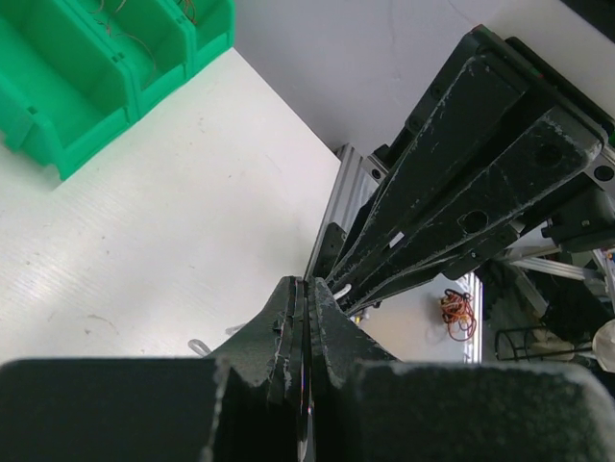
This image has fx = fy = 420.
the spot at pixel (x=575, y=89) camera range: 14.2 cm
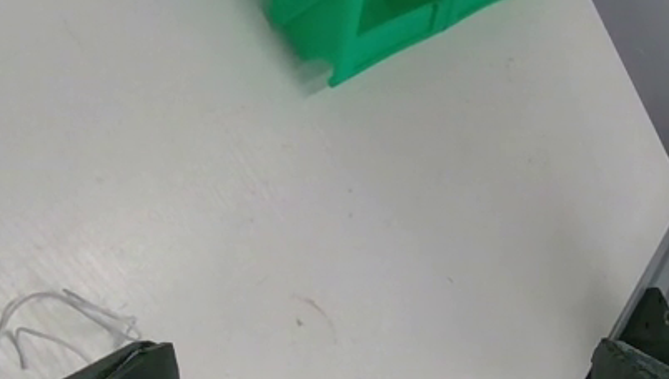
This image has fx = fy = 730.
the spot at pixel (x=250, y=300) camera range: 42.8 cm
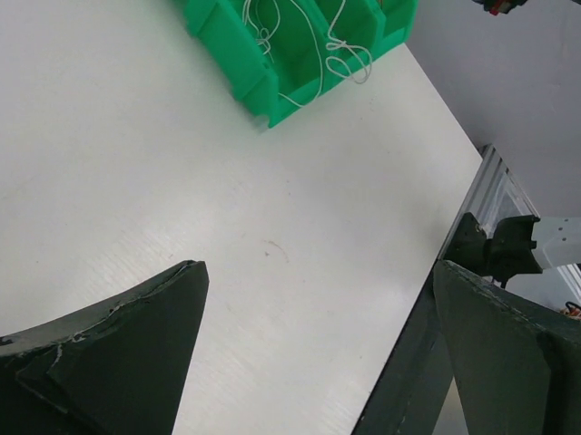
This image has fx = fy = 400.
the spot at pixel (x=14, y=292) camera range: 33.8 cm
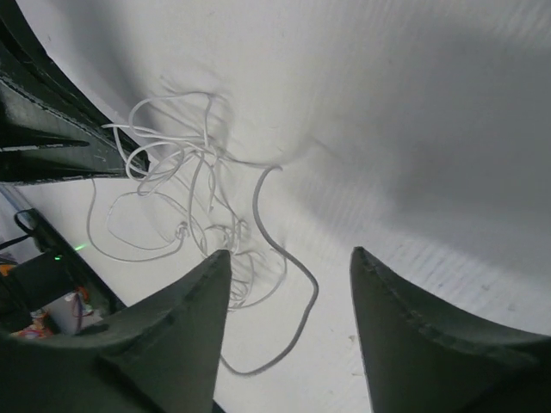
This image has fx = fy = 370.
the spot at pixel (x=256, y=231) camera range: 22.6 cm
